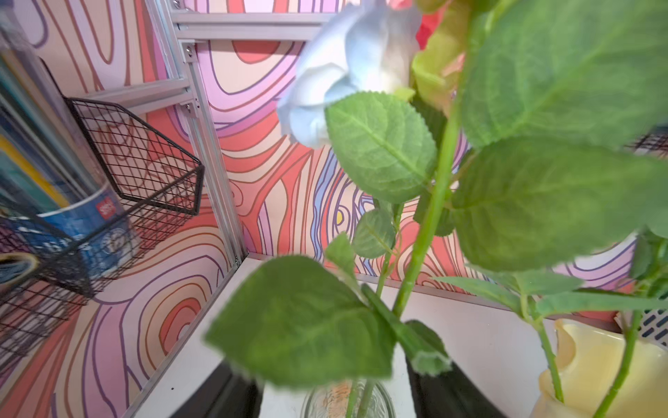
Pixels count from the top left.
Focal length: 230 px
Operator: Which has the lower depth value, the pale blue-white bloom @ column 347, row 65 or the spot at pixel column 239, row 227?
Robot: pale blue-white bloom @ column 347, row 65
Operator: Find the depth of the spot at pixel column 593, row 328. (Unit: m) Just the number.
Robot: 0.219
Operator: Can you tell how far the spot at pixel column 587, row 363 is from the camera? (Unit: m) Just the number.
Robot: 0.201
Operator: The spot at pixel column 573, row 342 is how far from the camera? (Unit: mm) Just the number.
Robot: 208
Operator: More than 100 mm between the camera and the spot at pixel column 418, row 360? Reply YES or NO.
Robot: NO
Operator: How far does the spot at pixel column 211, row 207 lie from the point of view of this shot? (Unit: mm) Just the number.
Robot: 532
